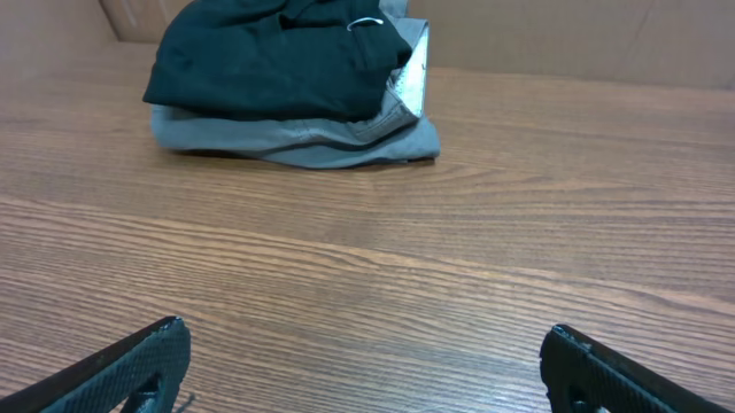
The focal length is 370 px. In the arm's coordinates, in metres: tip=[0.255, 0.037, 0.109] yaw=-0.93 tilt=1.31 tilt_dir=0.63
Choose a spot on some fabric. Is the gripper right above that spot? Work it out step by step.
Fabric: pixel (261, 59)
Spot straight below the gripper: below the picture
Gap right in the picture ≈ -0.093 m
Gap up in the picture ≈ 0.279 m
Picture right, in the arm's axes = (cos(yaw), sin(yaw)) = (cos(-0.93), sin(-0.93)) = (0.598, -0.802)
Picture up, in the arm's axes = (-sin(yaw), cos(yaw)) = (0.802, 0.598)
Move = gap right × picture right + gap up × picture up = -0.093 × (0.598, -0.802) + 0.279 × (0.802, 0.598) = (0.168, 0.241) m
Goal = tip + move = (0.255, 0.037) + (0.168, 0.241) = (0.423, 0.278) m
Length of the move = √(0.168² + 0.241²) = 0.294 m
Lined up (within 0.02 m)? 0.294 ≥ 0.02, so no
